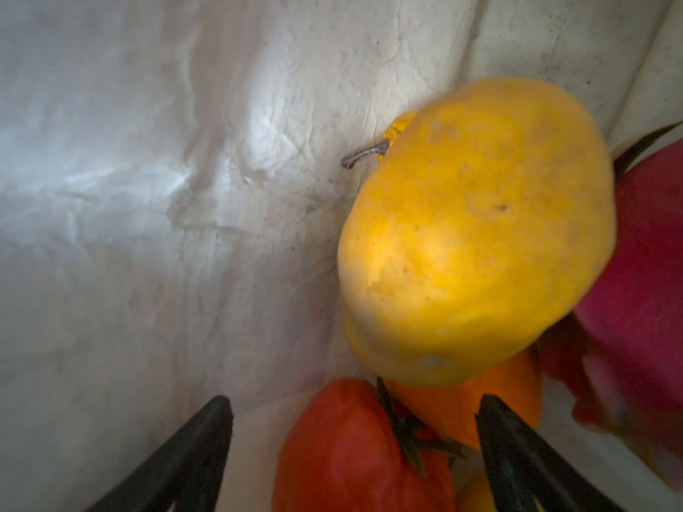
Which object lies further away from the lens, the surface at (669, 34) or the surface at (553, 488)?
The surface at (669, 34)

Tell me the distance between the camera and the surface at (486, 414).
Approx. 9 cm

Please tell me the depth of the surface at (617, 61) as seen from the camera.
Approx. 13 cm

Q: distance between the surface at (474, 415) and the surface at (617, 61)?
Approx. 17 cm

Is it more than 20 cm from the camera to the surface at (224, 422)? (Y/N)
N

